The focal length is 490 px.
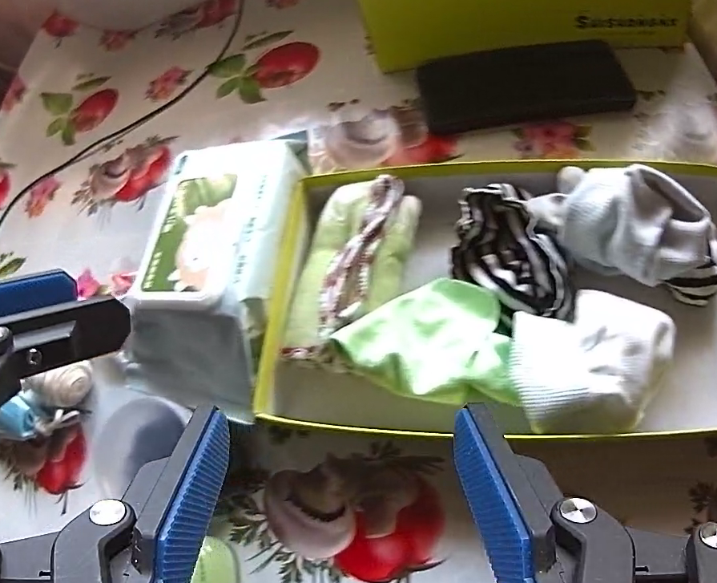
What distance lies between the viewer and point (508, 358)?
22.8 centimetres

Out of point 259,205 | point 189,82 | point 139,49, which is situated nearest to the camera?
point 259,205

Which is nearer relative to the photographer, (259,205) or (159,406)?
(159,406)

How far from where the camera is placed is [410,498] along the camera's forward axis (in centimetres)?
24.0

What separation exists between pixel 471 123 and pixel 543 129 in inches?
2.04

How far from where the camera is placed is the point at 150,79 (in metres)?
0.48

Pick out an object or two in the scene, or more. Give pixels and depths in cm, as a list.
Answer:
- folded green cloth [355,256]: 25.5 cm
- black case [523,87]: 32.6 cm
- black-and-white striped sock [507,240]: 25.7 cm
- light green sock [419,344]: 24.5 cm
- grey sock [635,216]: 21.0 cm
- white sock [587,360]: 20.4 cm

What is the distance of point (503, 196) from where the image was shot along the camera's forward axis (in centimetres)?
25.7

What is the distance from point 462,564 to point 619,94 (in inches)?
12.65

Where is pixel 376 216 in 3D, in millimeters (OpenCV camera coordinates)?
(10, -41, 266)

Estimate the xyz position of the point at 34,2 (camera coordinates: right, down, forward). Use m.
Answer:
(-0.430, -0.388, 0.470)

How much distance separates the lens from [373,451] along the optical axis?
0.26 metres

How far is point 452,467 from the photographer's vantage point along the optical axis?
0.793 feet

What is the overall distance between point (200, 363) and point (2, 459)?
0.24 m

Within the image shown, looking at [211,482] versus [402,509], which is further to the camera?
[402,509]

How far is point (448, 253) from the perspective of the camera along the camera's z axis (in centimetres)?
29.0

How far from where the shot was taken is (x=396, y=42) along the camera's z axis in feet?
1.15
